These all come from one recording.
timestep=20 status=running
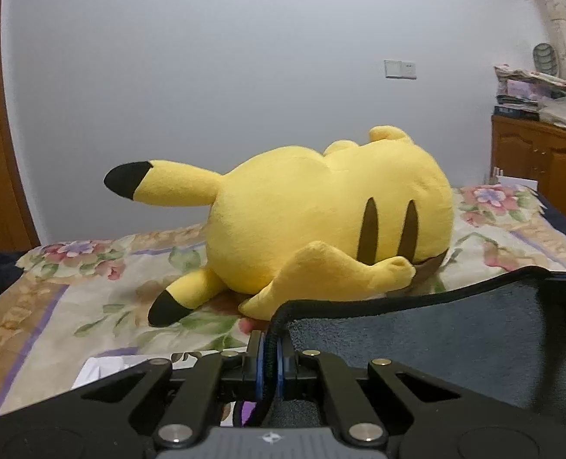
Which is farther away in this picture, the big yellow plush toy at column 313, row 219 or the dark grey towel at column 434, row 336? big yellow plush toy
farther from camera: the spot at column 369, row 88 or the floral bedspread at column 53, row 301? spot at column 369, row 88
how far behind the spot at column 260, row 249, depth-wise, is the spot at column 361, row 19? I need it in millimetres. 866
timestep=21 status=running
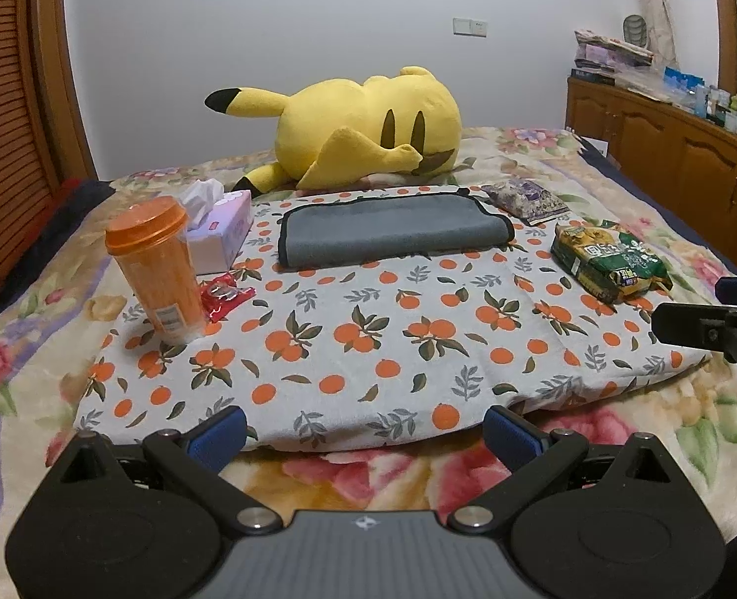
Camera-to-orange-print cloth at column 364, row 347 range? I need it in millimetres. 327
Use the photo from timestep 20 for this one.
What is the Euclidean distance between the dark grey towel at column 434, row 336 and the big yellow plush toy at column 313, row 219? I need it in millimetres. 242
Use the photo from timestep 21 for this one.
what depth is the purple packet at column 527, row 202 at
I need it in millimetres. 535
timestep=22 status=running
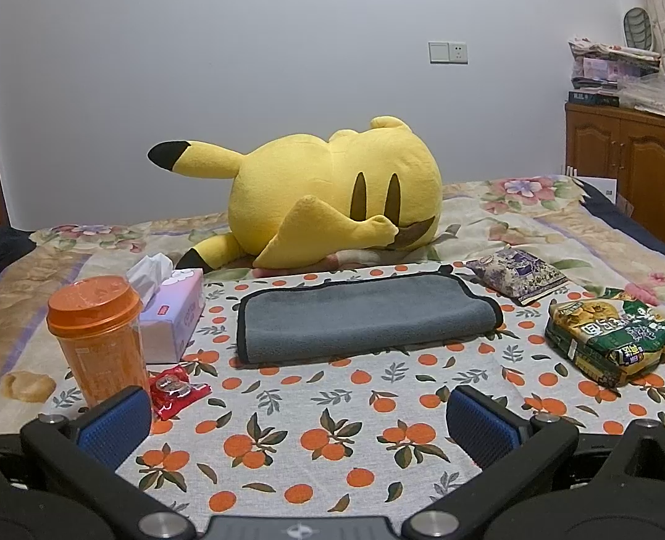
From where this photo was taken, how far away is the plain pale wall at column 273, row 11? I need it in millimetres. 1592
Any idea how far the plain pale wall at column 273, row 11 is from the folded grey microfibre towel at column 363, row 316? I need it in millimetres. 1523
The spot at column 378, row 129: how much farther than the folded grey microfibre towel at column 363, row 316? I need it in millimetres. 289
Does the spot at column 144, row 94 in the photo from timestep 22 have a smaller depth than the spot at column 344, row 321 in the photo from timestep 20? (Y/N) N.
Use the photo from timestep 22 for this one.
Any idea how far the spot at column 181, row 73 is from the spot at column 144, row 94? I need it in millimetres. 172
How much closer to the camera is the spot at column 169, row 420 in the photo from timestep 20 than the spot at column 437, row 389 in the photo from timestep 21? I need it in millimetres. 226
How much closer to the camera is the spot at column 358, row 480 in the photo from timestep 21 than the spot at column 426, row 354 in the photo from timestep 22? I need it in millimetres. 242
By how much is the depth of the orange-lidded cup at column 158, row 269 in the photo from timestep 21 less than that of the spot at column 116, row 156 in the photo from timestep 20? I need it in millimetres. 1077
